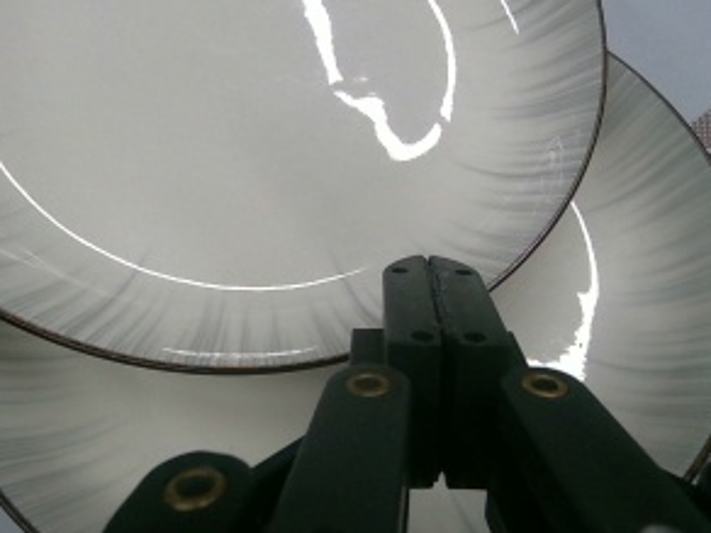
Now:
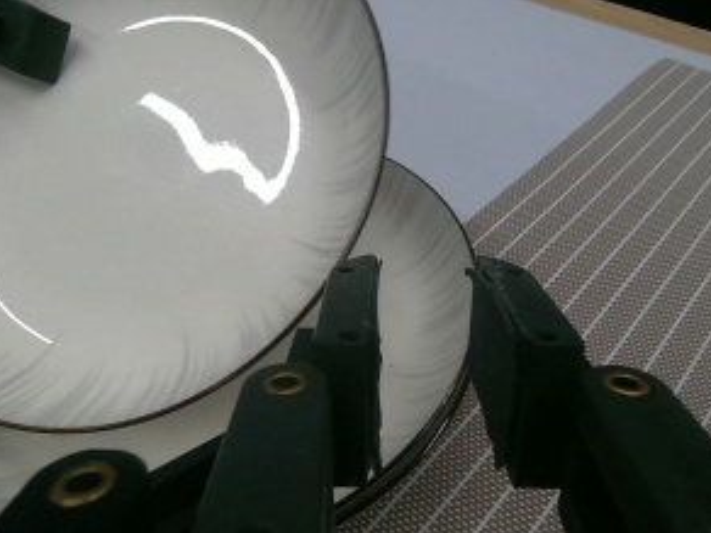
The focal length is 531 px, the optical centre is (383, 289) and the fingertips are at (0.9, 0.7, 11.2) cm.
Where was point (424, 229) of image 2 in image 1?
[645, 149]
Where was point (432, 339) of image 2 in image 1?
[661, 316]
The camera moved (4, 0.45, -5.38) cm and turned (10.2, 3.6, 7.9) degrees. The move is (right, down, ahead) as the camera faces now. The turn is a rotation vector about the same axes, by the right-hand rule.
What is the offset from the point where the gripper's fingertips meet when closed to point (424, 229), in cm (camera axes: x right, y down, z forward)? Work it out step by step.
Match in image 1: (645, 149)
Lens distortion: small
Corrected for the turn = (645, 149) rotated by (-10.2, -3.6, -7.9) degrees = (583, 219)
Parallax in x = 583 - 424 = 159 px
Pixels from centre = 583 - 383 = 200 px
Depth = (focal length * move right - pixels from centre * move ahead) / parallax = (531 * 4 - 200 * (-5.38)) / 159 = (2124 - (-1076)) / 159 = 3200 / 159 = 20.1 cm
Right of the camera = (x - centre x) * depth / focal length = (424 - 383) * 20.1 / 531 = 1.6 cm
Down from the camera = (y - centre y) * depth / focal length = (229 - 289) * 20.1 / 531 = -2.3 cm
Offset = (right, down, depth) - fingertips = (1.6, -2.3, 20.1) - (0.9, 0.7, 11.2) = (0.7, -3.0, 8.9) cm
Is that point where the fingertips would close? no
